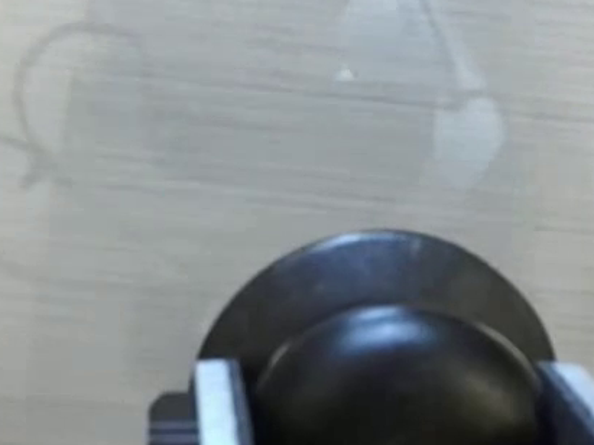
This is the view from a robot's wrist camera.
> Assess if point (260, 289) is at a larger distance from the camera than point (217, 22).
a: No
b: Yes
a
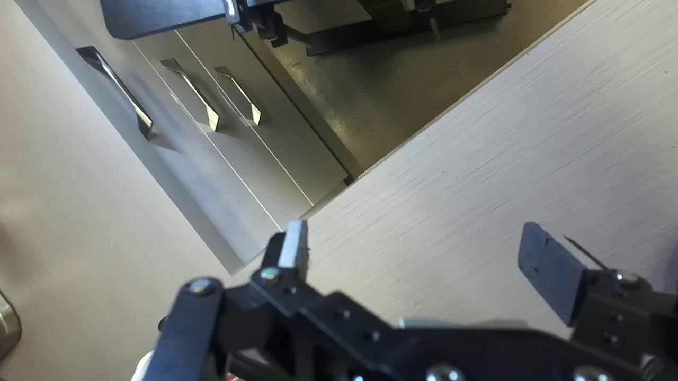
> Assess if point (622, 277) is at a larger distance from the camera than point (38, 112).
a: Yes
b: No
b
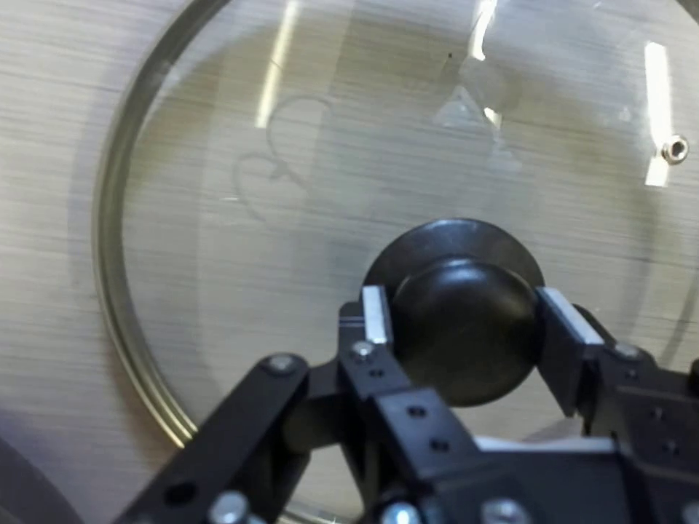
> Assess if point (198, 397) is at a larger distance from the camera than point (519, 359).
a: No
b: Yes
b
